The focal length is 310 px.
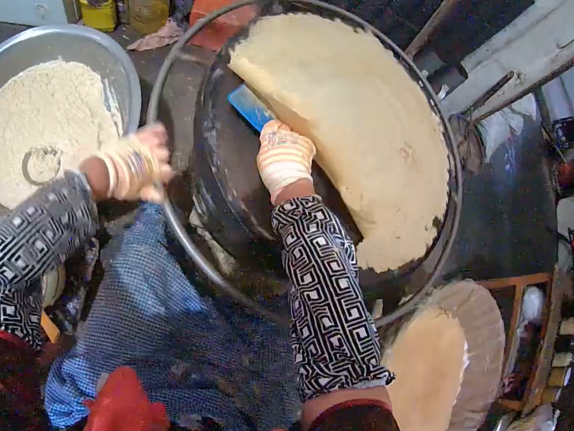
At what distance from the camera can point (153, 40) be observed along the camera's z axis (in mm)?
977

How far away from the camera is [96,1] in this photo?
774mm

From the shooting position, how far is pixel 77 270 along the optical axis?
666 mm

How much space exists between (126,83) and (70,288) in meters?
0.56

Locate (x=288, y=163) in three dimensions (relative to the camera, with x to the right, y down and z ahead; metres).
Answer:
(0.003, -0.072, 0.431)

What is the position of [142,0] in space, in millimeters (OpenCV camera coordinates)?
(-514, -818, 859)

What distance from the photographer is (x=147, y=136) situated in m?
0.44

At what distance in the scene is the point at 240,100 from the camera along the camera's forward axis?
18.52 inches

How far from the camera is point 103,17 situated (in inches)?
33.22

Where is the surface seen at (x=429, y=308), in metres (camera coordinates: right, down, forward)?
(0.437, 0.282, 0.825)

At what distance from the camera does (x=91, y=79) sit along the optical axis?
0.66 m

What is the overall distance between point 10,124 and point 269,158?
729mm

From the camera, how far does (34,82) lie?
22.10 inches

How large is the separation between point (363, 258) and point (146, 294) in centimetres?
36.1

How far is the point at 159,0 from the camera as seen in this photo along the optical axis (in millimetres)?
903
